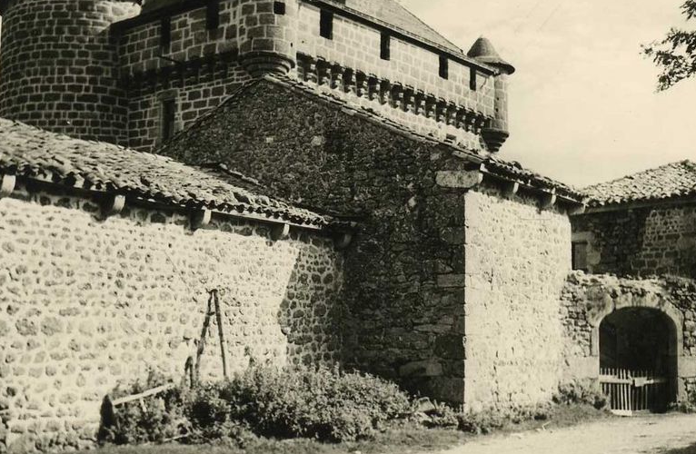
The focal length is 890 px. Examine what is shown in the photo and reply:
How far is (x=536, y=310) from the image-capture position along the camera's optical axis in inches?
618

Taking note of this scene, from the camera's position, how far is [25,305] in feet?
32.9

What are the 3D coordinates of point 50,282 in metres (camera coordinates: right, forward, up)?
(-3.49, 10.32, -0.66)

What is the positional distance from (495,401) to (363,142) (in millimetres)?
4706

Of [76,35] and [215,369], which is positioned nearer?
[215,369]

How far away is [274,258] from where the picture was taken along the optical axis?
13549mm

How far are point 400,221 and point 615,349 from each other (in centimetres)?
911

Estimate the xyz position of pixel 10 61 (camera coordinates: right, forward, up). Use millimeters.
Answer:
(-8958, 23223, 4400)

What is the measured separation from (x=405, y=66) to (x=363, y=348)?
11.1 metres

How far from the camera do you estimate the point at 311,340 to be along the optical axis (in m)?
14.1

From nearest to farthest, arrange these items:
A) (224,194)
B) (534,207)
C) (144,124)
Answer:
(224,194) < (534,207) < (144,124)

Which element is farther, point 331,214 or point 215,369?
point 331,214

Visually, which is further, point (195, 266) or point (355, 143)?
point (355, 143)

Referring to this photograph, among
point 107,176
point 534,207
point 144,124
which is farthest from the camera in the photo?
point 144,124

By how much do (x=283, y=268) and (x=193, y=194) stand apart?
7.66 feet

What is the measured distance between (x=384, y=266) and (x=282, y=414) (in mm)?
3833

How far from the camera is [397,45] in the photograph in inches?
922

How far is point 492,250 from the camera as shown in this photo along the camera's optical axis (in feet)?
47.2

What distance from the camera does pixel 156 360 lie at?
37.8 ft

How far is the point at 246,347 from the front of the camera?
12937 mm

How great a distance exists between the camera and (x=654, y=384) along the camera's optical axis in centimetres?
1801

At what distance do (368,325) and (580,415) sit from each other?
415 centimetres

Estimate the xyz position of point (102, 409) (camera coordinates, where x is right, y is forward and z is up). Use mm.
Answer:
(-3013, 10834, -2233)
